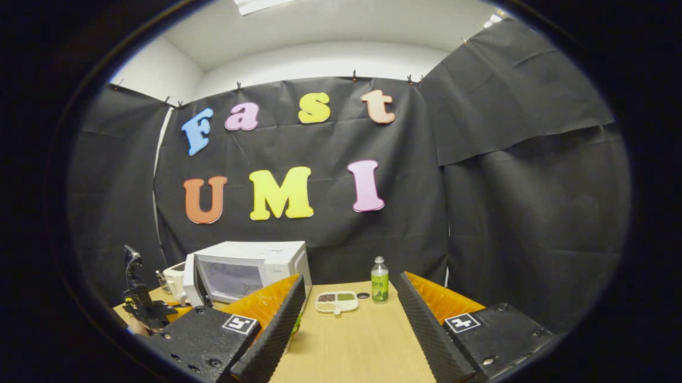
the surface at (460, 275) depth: 29 in
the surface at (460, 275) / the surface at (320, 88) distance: 59 in
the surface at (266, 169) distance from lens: 38 in
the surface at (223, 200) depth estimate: 36 in
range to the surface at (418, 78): 45 in
